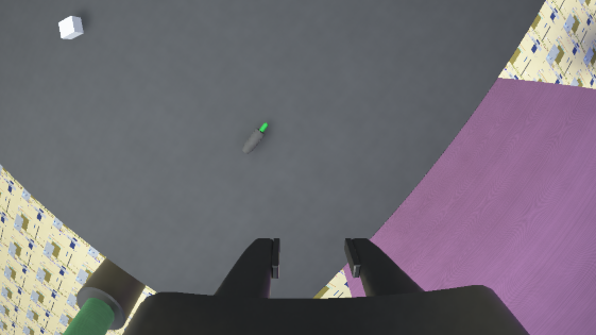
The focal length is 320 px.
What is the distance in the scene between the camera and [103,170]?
1.191 ft

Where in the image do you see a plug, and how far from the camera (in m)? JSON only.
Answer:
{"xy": [254, 138], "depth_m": 0.351}

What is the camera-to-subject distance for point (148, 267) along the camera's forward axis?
0.406 m

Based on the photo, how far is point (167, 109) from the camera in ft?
1.139

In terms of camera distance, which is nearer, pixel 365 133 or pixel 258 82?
pixel 258 82

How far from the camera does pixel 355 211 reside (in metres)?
0.397

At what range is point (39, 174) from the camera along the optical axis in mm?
358

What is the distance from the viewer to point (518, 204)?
0.565 metres

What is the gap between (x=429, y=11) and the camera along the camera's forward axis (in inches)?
13.01

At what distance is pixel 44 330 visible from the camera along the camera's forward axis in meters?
1.424

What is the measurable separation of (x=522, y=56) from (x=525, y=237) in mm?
1022

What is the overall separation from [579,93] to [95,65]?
0.919 metres

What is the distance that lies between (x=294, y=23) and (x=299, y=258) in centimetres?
28.8

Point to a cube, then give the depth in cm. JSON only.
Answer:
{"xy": [70, 28], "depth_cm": 29.0}

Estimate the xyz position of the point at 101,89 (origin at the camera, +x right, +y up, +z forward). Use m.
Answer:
(-0.238, 0.093, 0.334)

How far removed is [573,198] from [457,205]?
1.041 ft

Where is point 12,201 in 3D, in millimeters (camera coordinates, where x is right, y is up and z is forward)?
(-1432, -184, 1174)
